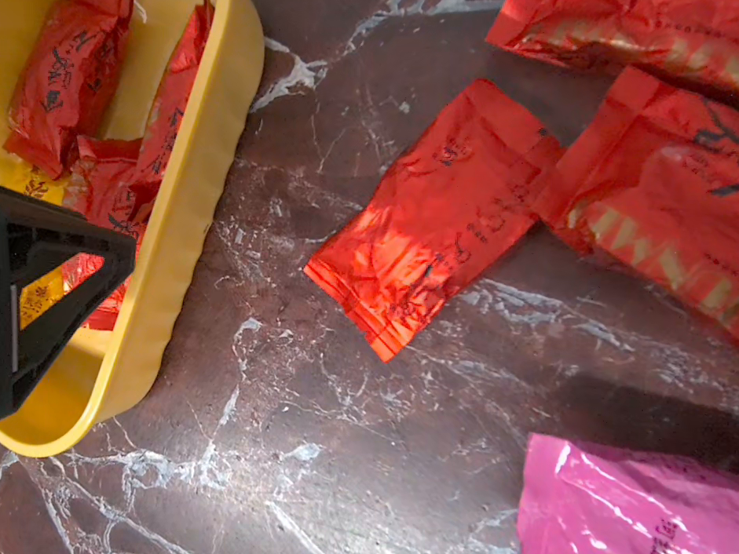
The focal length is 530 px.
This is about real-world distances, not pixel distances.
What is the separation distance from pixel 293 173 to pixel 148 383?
0.125 m

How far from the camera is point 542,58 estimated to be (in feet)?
0.783

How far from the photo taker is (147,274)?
0.674ft

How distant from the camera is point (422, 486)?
24.4 cm

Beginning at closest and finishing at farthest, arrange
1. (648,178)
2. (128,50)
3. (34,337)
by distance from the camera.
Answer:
(34,337) < (648,178) < (128,50)

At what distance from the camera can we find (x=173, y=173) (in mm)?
202

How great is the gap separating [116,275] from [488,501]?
0.176 meters

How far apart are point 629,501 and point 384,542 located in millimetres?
99

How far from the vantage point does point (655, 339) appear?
0.761ft

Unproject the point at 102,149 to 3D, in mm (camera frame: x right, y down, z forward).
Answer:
(-139, -64, 256)

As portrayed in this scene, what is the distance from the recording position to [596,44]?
21.7cm

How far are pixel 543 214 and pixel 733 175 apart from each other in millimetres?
50

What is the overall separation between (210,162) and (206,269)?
5.9 centimetres

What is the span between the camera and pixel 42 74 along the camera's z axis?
0.255 m

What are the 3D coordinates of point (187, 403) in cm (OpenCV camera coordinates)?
(-9.8, 6.4, 26.9)

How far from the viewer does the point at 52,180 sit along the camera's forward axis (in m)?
0.257

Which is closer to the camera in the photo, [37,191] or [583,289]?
[583,289]

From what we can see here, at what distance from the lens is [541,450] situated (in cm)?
20.3

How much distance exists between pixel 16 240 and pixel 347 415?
16.4 cm

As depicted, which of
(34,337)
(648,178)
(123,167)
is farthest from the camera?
(123,167)

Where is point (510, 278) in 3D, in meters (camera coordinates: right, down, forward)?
(0.052, 0.001, 0.242)

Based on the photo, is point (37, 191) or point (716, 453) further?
point (37, 191)

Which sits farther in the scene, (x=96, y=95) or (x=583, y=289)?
(x=96, y=95)
